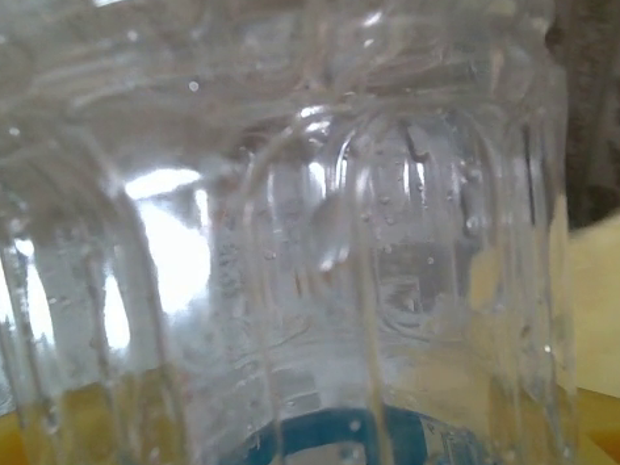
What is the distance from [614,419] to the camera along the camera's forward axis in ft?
0.237

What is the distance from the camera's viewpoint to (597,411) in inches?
2.94

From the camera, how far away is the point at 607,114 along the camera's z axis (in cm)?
42.3

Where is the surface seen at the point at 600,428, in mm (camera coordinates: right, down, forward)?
(41, 28, 72)

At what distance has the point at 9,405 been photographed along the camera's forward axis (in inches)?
22.00

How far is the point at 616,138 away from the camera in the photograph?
0.424m

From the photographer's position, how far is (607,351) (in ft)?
0.811

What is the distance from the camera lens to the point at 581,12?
0.401 metres

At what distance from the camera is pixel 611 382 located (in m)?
0.269

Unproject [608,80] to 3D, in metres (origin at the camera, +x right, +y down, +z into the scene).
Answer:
(0.245, -0.124, 0.403)

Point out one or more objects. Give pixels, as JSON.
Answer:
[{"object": "clear bottle", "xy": [298, 214]}]
